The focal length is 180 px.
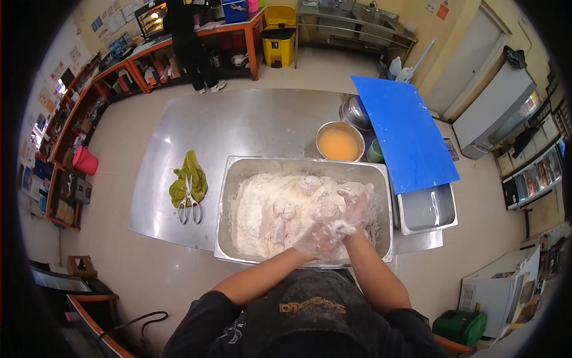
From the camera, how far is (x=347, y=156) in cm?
65.9

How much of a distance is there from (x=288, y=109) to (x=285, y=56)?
5.847 feet

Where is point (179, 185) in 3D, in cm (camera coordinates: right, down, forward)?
(-47.9, 2.5, 63.0)

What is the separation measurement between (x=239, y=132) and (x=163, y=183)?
42.1cm

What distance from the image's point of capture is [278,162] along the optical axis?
0.577m

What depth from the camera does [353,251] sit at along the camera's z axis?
398 millimetres

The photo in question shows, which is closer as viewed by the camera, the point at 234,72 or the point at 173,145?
the point at 173,145

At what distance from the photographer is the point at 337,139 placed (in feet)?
2.176

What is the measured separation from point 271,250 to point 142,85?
137.39 inches

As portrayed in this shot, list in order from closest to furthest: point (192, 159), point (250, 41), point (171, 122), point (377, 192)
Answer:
point (377, 192)
point (192, 159)
point (171, 122)
point (250, 41)

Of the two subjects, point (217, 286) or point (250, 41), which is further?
point (250, 41)

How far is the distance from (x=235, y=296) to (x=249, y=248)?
25.3 cm

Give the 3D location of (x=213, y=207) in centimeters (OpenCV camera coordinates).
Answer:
(-32.3, 10.7, 64.7)

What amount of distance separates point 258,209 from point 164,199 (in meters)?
0.452

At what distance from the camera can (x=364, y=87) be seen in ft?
2.372

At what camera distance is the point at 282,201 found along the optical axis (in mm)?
623

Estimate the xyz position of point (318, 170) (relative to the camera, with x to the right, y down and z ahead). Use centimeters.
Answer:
(6.9, -2.8, 61.3)

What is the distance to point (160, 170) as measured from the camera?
26.61 inches

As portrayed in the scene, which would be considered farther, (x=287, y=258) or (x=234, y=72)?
(x=234, y=72)

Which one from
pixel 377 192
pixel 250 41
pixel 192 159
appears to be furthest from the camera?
pixel 250 41

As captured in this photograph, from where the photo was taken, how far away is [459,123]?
78.56 inches

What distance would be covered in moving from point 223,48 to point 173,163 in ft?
6.853

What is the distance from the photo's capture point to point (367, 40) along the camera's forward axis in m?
1.710
